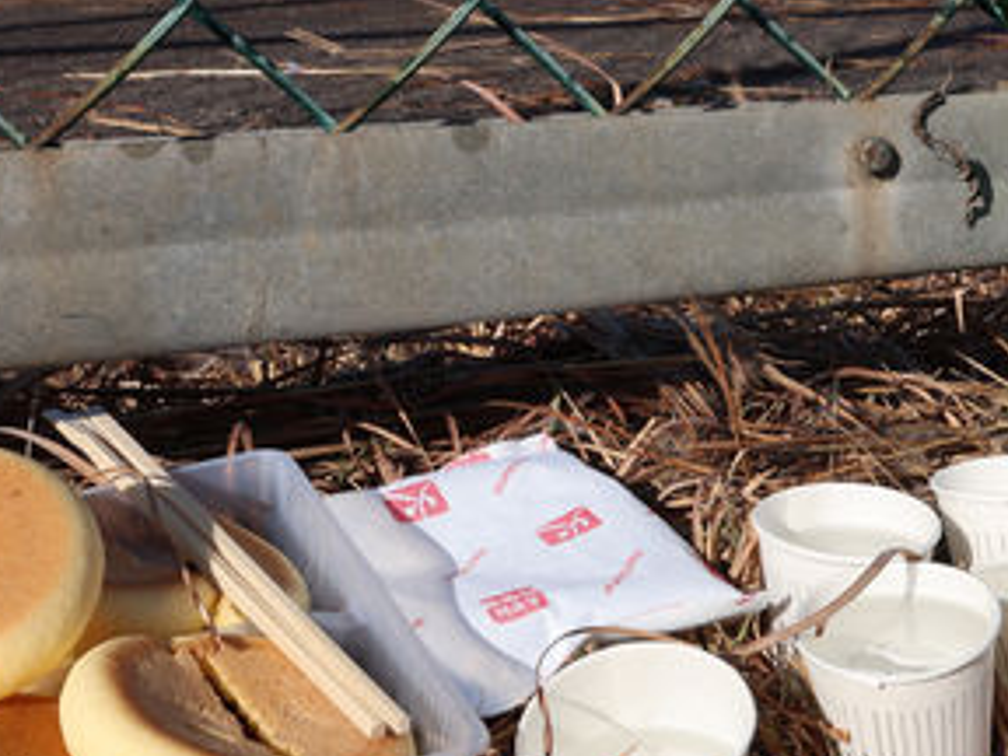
Question: Which is the far one, the white wet wipe packet @ x=526, y=561 or the white paper cup @ x=642, y=754?
Answer: The white wet wipe packet.

